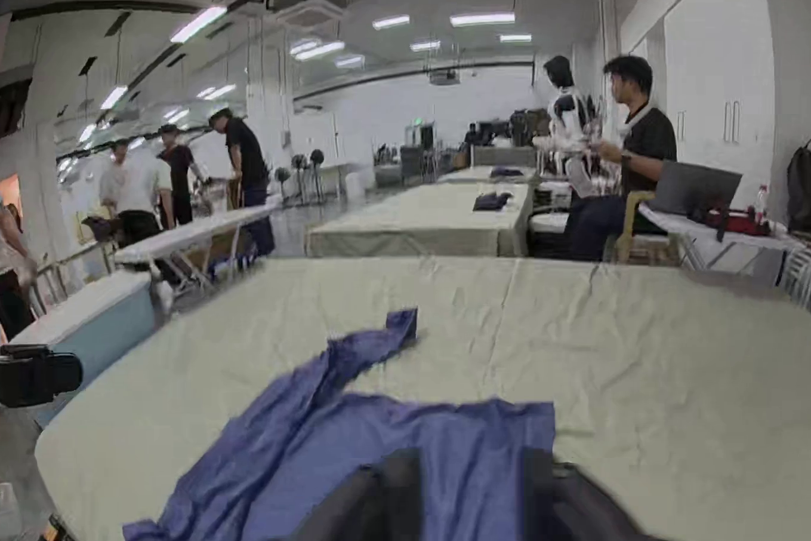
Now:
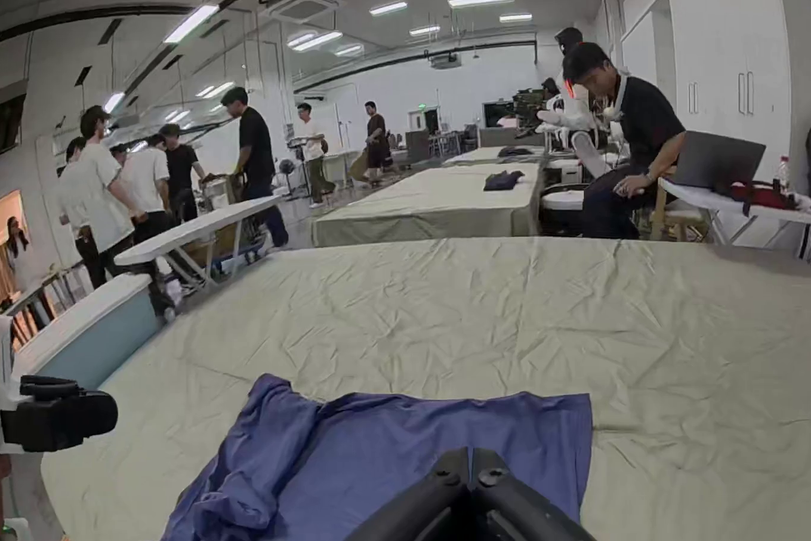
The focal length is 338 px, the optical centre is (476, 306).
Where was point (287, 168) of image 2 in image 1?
[282, 176]
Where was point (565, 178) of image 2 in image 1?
[554, 200]
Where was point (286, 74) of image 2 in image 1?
[286, 82]
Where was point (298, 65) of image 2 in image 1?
[299, 74]
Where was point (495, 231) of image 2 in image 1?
[481, 250]
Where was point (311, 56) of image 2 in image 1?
[313, 65]
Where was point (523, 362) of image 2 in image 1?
[496, 371]
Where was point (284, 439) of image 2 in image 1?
[276, 431]
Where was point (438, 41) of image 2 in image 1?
[437, 57]
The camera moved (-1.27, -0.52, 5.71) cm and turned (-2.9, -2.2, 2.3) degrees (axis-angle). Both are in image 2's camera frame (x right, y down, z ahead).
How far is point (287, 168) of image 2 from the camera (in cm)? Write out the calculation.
Match in image 1: (282, 176)
Lens distortion: too large to triangulate
Depth ≈ 603.9 cm
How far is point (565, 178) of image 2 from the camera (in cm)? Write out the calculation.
Match in image 1: (554, 200)
Lens distortion: too large to triangulate
Depth ≈ 416.9 cm
